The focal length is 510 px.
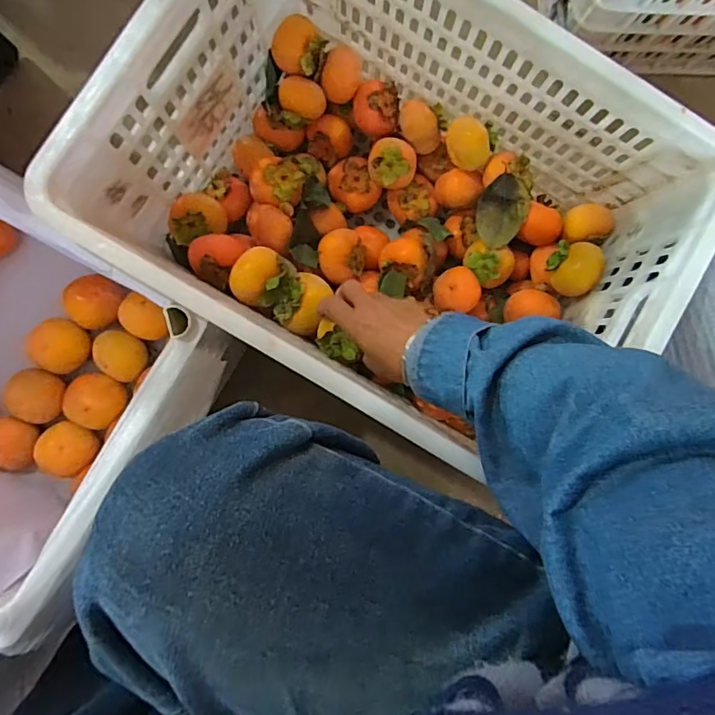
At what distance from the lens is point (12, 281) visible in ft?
1.965

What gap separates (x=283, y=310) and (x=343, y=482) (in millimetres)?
287

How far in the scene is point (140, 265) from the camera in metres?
0.379

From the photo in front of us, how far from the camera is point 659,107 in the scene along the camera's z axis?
38.0cm

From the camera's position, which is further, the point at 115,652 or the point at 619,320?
the point at 619,320

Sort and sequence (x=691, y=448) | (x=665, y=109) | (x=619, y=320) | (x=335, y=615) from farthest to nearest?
(x=619, y=320) → (x=665, y=109) → (x=335, y=615) → (x=691, y=448)

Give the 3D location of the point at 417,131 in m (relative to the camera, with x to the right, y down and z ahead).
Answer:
(0.071, -0.260, 0.554)

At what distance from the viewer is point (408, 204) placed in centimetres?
59.7

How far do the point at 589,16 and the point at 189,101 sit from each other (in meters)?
0.456

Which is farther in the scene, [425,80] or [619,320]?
[425,80]

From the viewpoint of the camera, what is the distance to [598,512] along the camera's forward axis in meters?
0.253

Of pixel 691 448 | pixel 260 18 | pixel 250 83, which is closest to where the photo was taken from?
pixel 691 448

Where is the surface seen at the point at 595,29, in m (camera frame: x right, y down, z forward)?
(0.285, -0.394, 0.553)

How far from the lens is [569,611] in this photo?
10.41 inches

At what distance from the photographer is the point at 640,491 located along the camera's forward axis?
0.240m

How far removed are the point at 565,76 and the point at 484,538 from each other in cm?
37.5

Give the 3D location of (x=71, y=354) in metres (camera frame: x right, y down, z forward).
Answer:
(-0.303, -0.008, 0.570)

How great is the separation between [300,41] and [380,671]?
566 millimetres

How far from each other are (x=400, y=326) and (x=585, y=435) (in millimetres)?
196

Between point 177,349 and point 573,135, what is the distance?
0.414m

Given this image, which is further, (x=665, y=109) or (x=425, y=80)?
(x=425, y=80)

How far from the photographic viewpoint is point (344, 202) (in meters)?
0.602

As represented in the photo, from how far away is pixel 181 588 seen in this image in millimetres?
243
